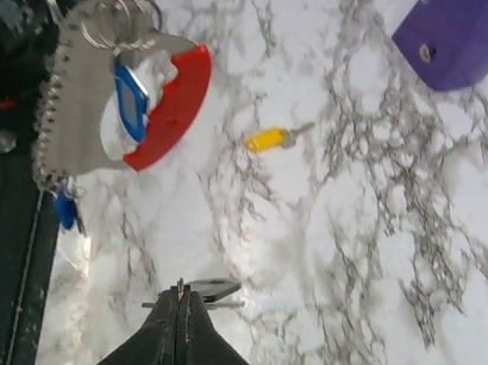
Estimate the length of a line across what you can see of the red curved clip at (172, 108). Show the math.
Actual size ~ 2.3 cm
Opposite edges: (158, 102), (194, 119)
Apparent size = sqrt((194 - 158)**2 + (119 - 102)**2) = 40 px
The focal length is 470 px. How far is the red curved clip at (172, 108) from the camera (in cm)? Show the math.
Depth = focal length * actual size / apparent size = 470 * 2.3 / 40 = 27.0 cm
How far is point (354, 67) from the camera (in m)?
0.596
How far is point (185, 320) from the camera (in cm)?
11.8
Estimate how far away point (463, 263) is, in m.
0.492
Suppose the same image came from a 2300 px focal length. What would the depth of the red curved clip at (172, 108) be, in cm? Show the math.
Depth = focal length * actual size / apparent size = 2300 * 2.3 / 40 = 132.2 cm
